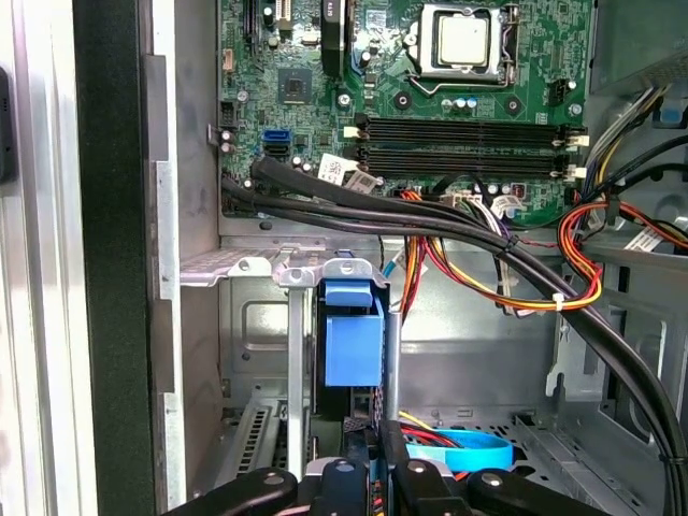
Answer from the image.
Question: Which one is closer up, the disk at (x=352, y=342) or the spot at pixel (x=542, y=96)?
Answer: The disk at (x=352, y=342).

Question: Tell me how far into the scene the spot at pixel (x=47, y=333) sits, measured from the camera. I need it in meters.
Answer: ~0.308 meters.

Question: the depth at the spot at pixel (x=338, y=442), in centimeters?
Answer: ~16.4 centimeters.

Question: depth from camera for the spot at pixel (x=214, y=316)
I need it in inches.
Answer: ~11.5 inches.

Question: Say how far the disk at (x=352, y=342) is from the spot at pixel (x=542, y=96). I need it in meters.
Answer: ~0.236 meters.

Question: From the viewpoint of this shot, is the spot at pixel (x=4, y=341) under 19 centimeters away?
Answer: Nope.

